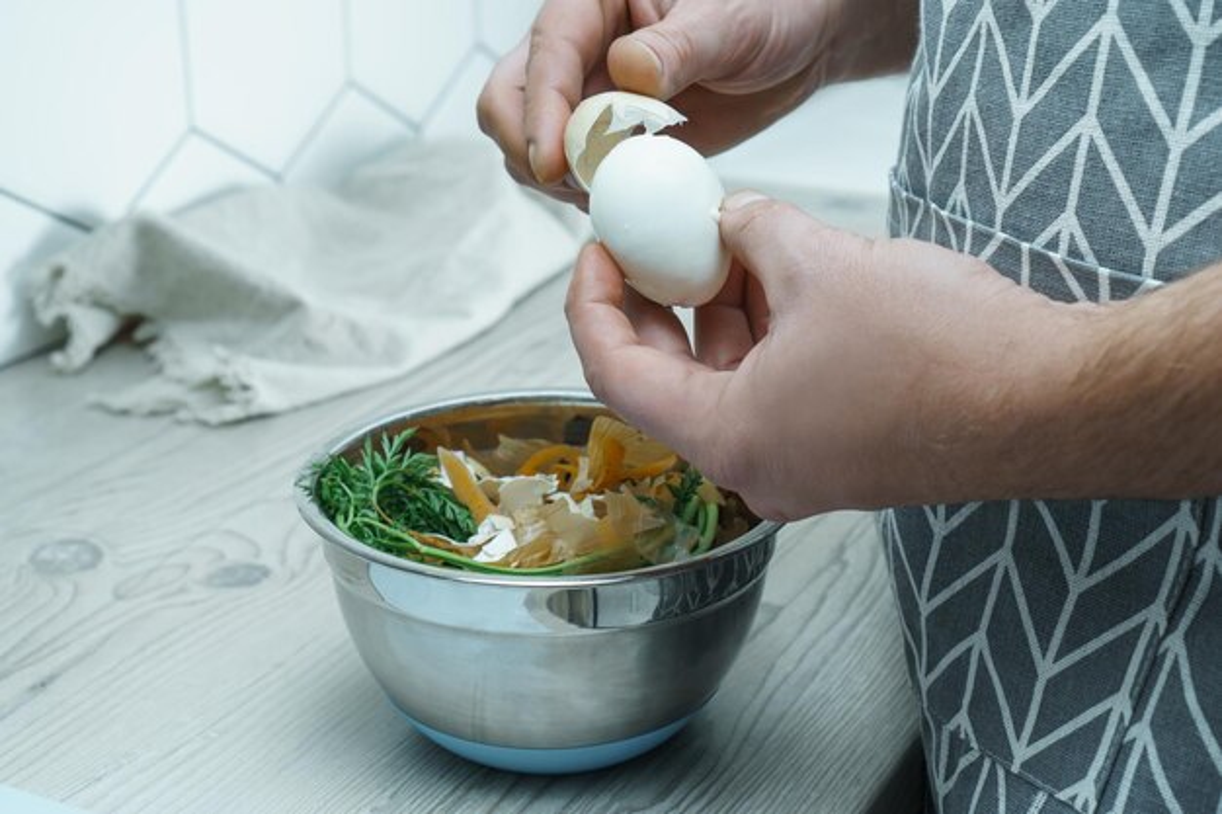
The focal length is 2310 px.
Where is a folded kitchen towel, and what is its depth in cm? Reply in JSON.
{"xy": [305, 284], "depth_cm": 136.6}
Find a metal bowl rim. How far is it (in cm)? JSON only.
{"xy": [477, 576], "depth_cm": 81.7}
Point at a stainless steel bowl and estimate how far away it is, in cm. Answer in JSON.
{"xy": [541, 627], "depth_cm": 82.3}
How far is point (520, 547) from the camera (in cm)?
86.8
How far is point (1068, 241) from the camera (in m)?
0.798
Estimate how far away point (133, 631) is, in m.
1.005
